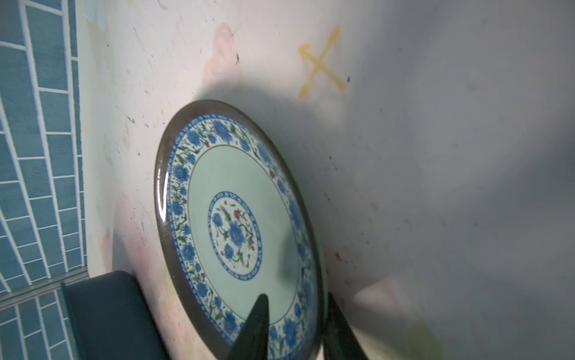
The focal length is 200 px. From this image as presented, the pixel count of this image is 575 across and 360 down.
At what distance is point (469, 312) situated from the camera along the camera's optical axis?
63 mm

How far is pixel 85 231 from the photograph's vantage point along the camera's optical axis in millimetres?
646

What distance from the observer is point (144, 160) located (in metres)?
0.215

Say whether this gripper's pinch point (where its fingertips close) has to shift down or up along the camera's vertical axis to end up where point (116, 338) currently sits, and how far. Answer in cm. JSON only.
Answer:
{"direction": "down", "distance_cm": 12.0}

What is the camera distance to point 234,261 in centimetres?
12.3

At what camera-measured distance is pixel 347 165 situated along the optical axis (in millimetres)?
79

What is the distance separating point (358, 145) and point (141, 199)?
263mm

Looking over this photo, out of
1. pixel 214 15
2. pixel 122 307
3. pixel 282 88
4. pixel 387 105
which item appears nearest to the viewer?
pixel 387 105

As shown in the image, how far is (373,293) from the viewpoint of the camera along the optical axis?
3.20 inches

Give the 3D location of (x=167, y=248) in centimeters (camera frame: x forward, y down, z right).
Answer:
(16.3, 4.5, -10.1)

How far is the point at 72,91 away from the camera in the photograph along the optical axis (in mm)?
375

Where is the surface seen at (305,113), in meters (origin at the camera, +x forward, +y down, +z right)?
(0.087, -0.030, 0.005)

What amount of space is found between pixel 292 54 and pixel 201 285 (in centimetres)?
15.2

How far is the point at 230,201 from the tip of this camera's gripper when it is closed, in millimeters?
59

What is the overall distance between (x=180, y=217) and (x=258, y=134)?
10.3 centimetres

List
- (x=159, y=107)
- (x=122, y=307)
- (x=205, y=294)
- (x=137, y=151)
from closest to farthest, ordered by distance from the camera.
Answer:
(x=205, y=294)
(x=159, y=107)
(x=137, y=151)
(x=122, y=307)

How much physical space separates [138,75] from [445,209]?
0.830ft

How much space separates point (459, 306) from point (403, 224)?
0.028 m

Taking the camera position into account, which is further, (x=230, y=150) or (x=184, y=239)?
(x=184, y=239)

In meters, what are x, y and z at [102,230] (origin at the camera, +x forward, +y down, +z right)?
(0.430, 0.084, -0.406)

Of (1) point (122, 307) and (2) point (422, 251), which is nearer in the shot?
(2) point (422, 251)

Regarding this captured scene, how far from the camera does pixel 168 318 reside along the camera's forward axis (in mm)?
247

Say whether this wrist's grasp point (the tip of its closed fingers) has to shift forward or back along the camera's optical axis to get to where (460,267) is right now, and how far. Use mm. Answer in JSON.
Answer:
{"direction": "back", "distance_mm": 32}

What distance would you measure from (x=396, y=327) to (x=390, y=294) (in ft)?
0.041

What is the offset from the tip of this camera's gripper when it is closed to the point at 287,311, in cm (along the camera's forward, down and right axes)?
(0.6, 0.7, -0.1)

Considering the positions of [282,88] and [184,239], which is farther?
[184,239]

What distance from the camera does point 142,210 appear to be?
246 mm
